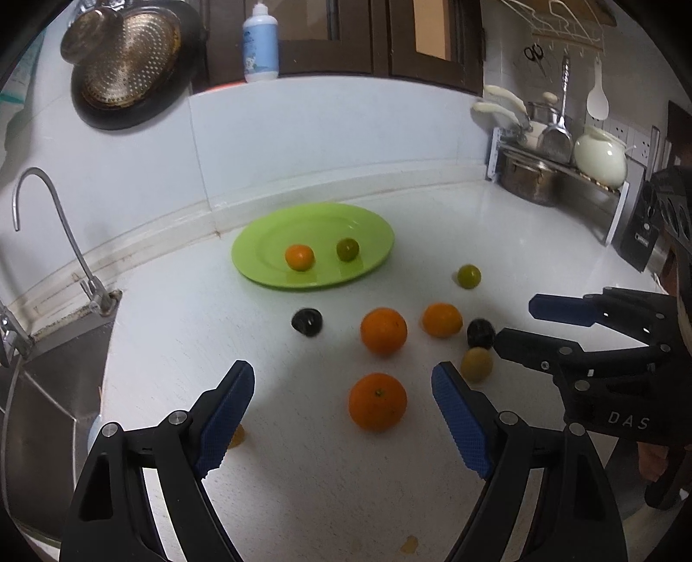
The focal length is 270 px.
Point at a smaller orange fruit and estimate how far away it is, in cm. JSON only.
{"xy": [440, 320], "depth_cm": 22.0}
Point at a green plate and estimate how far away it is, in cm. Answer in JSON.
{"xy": [315, 225], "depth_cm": 40.2}
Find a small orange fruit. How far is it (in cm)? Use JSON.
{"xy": [378, 400], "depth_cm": 15.9}
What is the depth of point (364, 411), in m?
0.16
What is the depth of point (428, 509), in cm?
12.4
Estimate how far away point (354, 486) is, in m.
0.14
